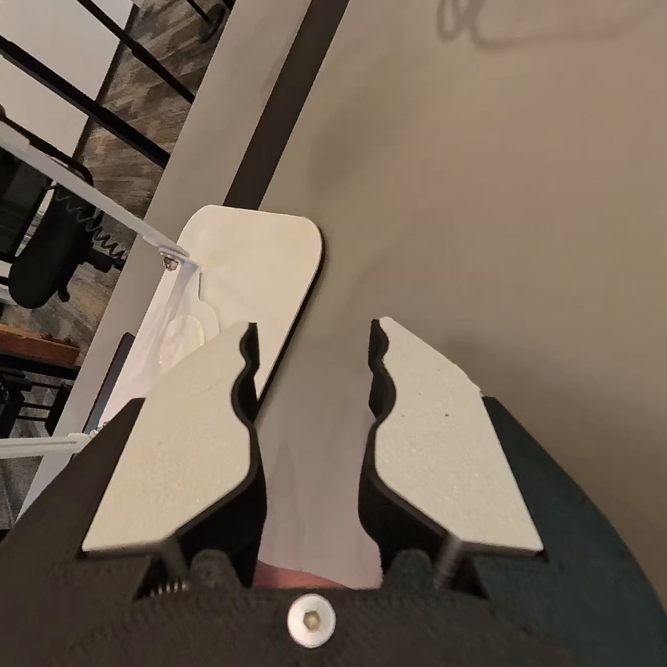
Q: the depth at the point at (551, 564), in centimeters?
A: 5.9 centimeters
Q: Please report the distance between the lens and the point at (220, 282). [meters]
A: 0.260 meters
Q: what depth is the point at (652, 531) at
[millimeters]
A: 107 millimeters
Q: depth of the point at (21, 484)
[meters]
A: 2.265 meters
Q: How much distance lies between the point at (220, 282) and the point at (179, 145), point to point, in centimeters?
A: 20.9 centimeters
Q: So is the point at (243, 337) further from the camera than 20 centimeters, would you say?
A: no
